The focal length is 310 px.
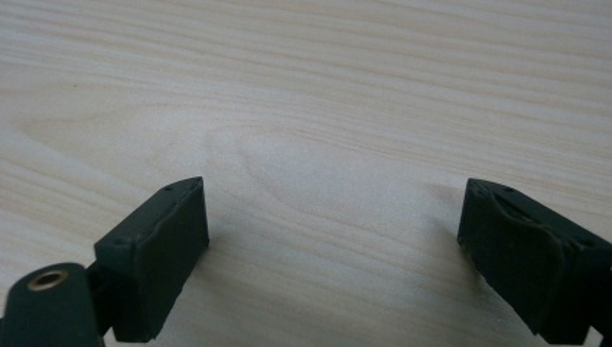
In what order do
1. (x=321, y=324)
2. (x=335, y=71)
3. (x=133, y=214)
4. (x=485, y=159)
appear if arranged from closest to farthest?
(x=133, y=214)
(x=321, y=324)
(x=485, y=159)
(x=335, y=71)

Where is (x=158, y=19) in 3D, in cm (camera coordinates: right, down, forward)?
(-7.3, -7.6, 15.4)

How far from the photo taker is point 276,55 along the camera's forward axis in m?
0.14

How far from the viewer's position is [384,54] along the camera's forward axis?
142 millimetres

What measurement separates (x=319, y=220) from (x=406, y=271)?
0.03 m

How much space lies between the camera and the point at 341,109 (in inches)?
4.99

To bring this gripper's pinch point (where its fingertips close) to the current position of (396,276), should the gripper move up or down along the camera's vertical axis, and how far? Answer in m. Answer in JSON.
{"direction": "down", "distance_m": 0.025}

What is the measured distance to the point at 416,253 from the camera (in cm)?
10.0

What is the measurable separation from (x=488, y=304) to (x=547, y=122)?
0.260 feet

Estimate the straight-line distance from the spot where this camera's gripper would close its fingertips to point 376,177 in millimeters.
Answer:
17

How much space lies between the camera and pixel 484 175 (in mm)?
113

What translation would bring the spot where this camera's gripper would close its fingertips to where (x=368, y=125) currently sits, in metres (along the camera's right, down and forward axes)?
(0.016, -0.025, 0.011)

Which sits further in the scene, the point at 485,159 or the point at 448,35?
the point at 448,35

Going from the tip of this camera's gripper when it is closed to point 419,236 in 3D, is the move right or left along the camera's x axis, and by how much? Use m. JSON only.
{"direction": "right", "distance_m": 0.028}

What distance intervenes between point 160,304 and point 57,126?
0.10 m

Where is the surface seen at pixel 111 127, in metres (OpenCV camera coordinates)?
(-0.076, -0.018, 0.123)

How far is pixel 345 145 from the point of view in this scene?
11.9cm

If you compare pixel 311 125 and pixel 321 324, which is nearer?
pixel 321 324

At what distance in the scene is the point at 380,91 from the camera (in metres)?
0.13

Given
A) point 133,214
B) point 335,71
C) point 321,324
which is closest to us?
point 133,214

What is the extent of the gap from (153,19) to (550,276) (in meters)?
0.18

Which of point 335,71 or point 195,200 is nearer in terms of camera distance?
point 195,200

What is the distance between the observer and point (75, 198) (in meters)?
0.11

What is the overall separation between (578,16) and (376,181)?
0.14 meters

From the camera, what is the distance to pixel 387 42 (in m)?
0.15

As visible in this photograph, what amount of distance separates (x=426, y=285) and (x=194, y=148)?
0.09 m

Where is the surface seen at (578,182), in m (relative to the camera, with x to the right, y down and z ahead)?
(0.098, 0.004, 0.111)
